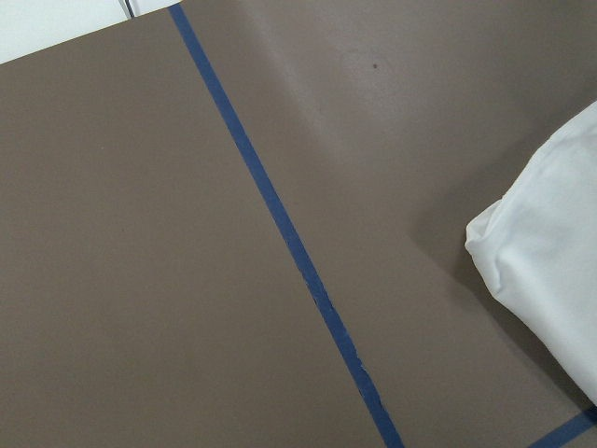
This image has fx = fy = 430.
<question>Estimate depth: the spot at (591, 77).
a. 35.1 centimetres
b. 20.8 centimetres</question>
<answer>a</answer>
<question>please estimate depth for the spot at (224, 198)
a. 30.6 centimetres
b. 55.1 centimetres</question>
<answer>a</answer>
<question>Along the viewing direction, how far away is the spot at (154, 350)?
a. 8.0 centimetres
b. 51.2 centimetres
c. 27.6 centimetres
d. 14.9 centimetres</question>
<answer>c</answer>
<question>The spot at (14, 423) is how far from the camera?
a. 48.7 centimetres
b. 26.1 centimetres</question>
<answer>b</answer>
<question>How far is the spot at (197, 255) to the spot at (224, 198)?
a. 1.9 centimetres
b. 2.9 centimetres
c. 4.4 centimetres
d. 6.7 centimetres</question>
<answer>c</answer>
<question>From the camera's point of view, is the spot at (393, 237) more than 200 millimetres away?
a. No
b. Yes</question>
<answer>b</answer>
